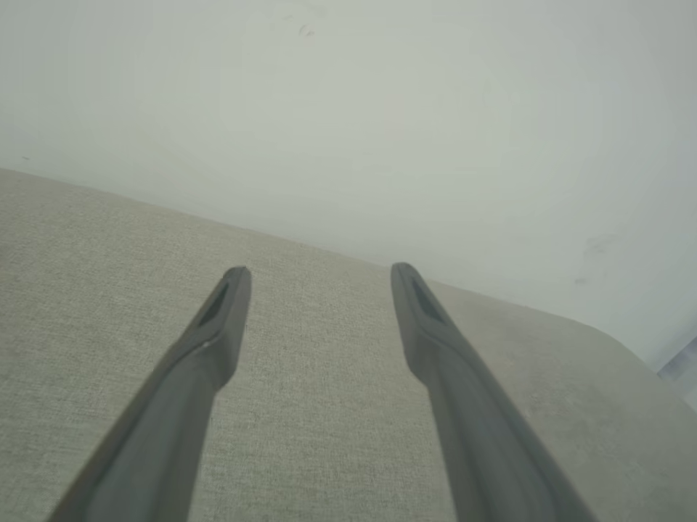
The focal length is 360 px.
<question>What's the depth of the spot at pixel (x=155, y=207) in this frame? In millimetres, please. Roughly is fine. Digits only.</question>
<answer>444</answer>
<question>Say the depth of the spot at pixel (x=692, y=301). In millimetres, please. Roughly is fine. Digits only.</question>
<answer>924</answer>
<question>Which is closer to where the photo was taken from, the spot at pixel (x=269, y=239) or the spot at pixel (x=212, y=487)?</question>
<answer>spot at pixel (x=212, y=487)</answer>
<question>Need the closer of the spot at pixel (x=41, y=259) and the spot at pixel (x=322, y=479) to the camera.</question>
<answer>spot at pixel (x=322, y=479)</answer>
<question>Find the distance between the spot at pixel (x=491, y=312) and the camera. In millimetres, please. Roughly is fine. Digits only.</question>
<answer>524</answer>
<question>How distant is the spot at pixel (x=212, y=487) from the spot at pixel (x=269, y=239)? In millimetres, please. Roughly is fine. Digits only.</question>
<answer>315</answer>
